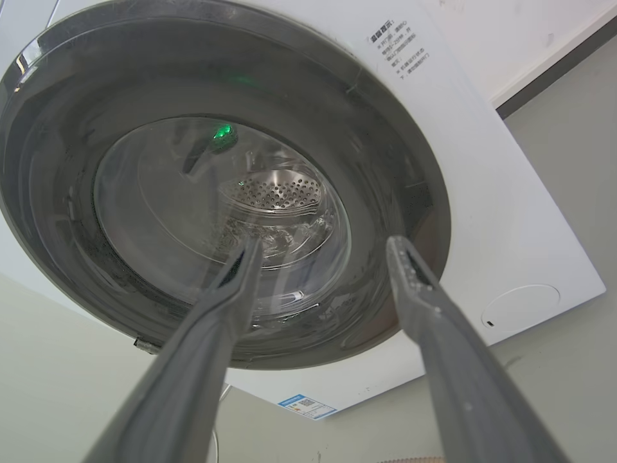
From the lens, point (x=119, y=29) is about 22.9 centimeters away.
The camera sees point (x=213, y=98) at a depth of 27.1 centimeters.
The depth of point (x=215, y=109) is 28.1 centimeters.
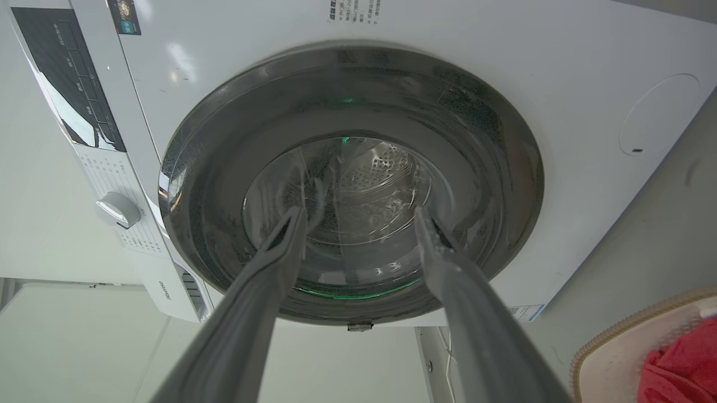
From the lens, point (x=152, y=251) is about 46.6 centimeters away.
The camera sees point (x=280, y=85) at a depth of 24.9 centimeters.
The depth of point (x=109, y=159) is 36.3 centimeters.
